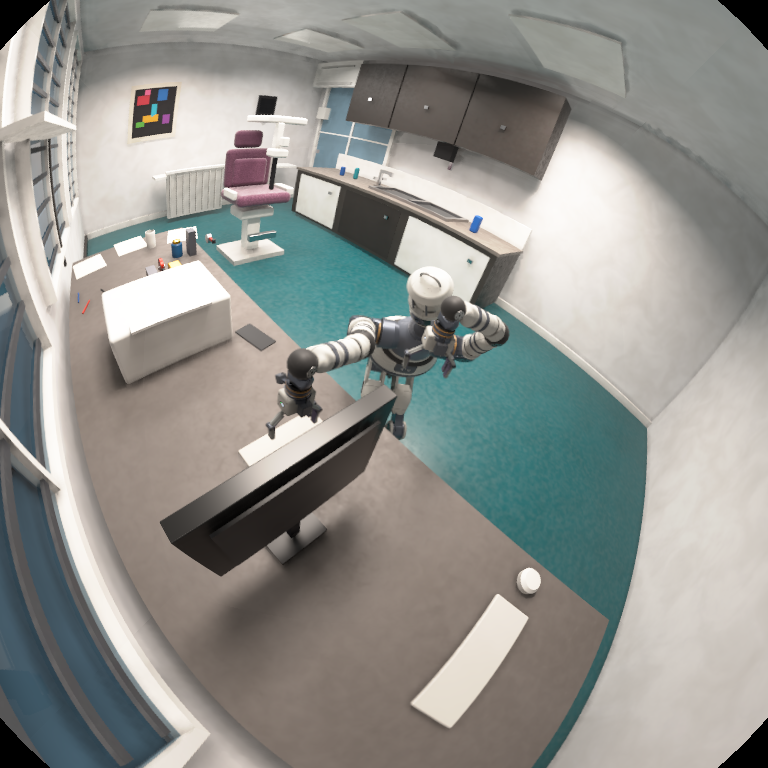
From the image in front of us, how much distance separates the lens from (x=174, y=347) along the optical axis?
966 mm

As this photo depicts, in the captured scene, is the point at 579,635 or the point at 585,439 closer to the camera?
the point at 579,635

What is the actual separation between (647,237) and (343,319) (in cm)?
363.0

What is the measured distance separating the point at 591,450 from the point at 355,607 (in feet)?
9.144

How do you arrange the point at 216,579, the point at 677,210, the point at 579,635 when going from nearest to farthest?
the point at 216,579 < the point at 579,635 < the point at 677,210

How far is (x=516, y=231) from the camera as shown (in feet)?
10.952

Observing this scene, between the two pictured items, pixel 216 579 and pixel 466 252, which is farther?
pixel 466 252

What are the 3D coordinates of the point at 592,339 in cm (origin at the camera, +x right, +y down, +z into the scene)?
(273.3, -58.3, 335.0)

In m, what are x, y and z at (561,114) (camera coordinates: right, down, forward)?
(1.938, -2.943, 2.011)

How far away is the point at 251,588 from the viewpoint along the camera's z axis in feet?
1.987

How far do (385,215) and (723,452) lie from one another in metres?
4.495

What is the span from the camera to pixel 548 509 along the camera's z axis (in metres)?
1.907

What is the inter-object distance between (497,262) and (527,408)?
1608 millimetres

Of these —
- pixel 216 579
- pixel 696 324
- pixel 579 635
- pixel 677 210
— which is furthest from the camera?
pixel 696 324

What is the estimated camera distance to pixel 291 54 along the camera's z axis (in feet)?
9.989

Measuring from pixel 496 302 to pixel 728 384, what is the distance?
3.248 m

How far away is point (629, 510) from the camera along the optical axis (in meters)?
2.049

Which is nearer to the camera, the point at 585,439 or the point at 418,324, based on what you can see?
the point at 418,324

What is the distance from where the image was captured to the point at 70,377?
1018mm

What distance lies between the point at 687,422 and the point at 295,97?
795.7 centimetres

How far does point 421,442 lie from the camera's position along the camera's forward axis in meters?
2.072

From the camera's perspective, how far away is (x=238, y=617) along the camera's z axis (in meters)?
0.541

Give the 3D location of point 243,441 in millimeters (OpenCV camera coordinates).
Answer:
(-446, 183, 894)
